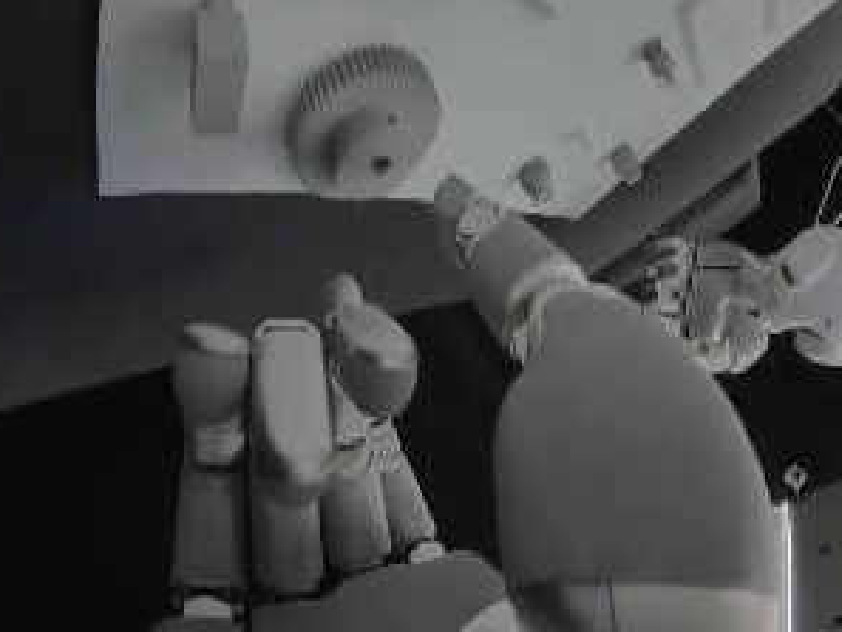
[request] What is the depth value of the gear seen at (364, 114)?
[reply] Maybe 12.4 centimetres.
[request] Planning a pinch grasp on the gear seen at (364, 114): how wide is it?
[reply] It measures about 5.8 centimetres.
